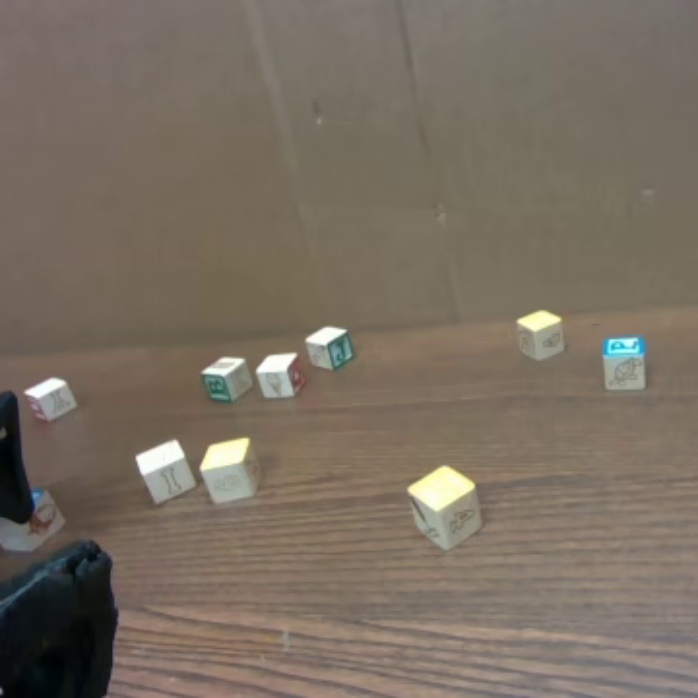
Q1. If the robot picked up the green-faced cube at (227, 377), which way would it have to carry it in the image to reach the whitish pretzel cube at (443, 493), down or up?
A. down
B. up
A1. A

Q2. Which is it for the whitish pretzel cube at (443, 493) to reach the green-faced cube at (227, 377): farther from the camera, or closer to it?
A. closer
B. farther
A2. B

Q3. What is the camera-frame offset (left/right, up/down, forward/back) of the blue-faced cube at (625, 348) relative to the whitish pretzel cube at (443, 493)?
A. right 13.6 centimeters, down 8.2 centimeters, forward 11.3 centimeters
B. left 13.6 centimeters, down 8.2 centimeters, forward 11.3 centimeters
C. right 13.6 centimeters, up 8.2 centimeters, forward 11.3 centimeters
D. left 13.6 centimeters, up 8.2 centimeters, forward 11.3 centimeters
A3. C

Q4. Which side of the image would the blue-faced cube at (625, 348) move toward on its way to the green-faced cube at (227, 377), the left or the right?
A. right
B. left
A4. B

Q5. Considering only width, is the whitish pretzel cube at (443, 493) too wide to pass between fingers opened to 2 centimeters?
A. Yes
B. No
A5. A

